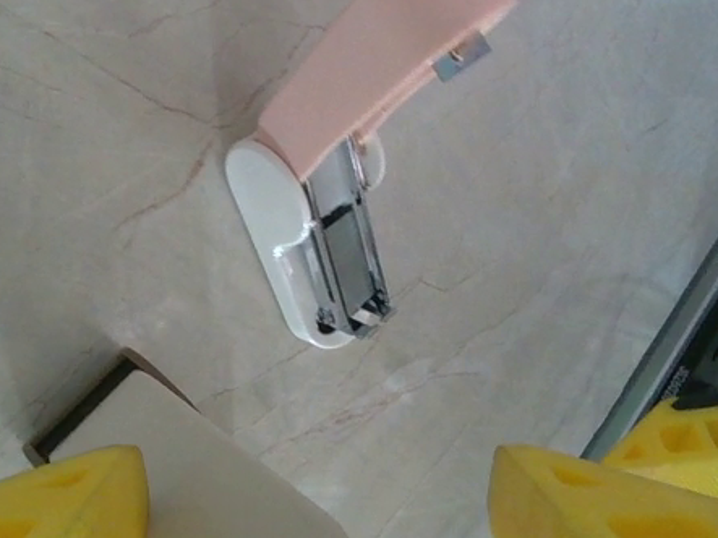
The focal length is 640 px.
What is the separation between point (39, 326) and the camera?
123 mm

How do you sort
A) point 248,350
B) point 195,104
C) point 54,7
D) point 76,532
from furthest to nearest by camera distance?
point 248,350 > point 195,104 > point 54,7 > point 76,532

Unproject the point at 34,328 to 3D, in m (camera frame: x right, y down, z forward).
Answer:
(-0.064, 0.012, 0.123)

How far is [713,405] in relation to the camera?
0.21m

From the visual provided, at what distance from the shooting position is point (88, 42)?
0.12 metres

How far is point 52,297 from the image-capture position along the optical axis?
0.405 ft

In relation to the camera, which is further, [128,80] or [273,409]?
[273,409]

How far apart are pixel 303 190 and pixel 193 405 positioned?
6.2cm

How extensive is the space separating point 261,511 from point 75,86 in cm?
8.5

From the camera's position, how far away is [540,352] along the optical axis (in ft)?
0.89

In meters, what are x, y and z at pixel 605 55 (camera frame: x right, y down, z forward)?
(0.100, -0.087, 0.260)

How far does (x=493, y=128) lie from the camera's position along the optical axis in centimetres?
21.6

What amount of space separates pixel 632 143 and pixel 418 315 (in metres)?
0.15

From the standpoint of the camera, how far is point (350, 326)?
15.9 cm

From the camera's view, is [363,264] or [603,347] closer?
[363,264]

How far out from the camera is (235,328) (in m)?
0.16

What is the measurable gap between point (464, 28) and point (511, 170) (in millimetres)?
146

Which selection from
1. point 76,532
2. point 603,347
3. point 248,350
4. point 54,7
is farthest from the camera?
point 603,347

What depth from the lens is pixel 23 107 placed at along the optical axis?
0.11 m

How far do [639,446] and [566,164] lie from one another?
11.0cm

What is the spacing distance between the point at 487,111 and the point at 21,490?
0.18m

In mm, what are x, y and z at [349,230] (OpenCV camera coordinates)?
(-3, -9, 152)

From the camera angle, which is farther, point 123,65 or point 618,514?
point 123,65
